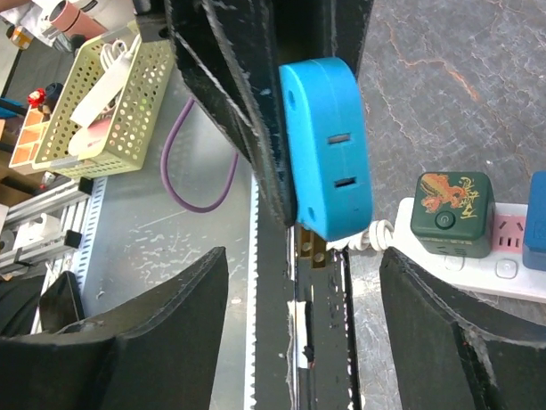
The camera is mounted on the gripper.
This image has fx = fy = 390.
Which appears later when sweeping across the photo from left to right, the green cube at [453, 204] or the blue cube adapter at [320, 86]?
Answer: the green cube
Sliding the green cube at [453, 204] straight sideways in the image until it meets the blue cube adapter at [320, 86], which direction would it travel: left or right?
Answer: left
